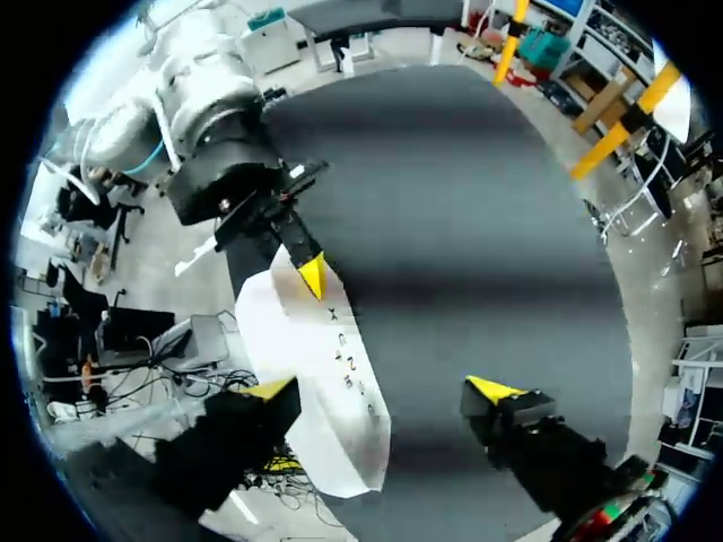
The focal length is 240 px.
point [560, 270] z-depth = 0.320 m
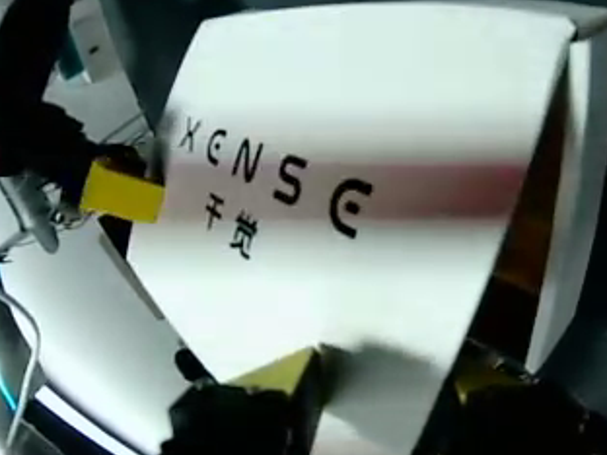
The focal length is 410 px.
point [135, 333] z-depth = 3.504 m
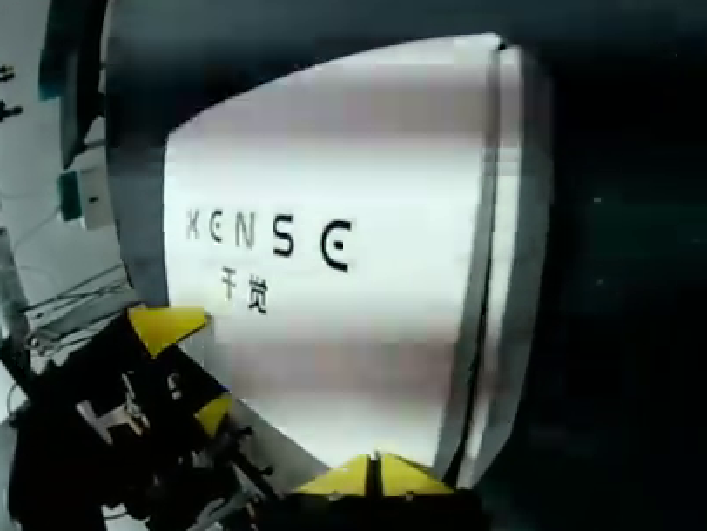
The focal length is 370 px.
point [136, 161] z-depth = 0.397 m
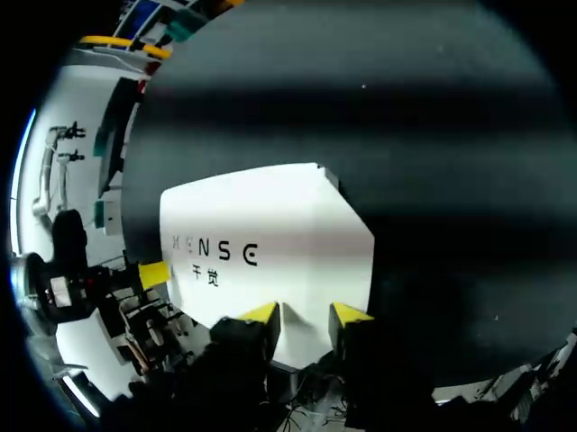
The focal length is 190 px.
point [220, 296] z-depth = 0.152 m
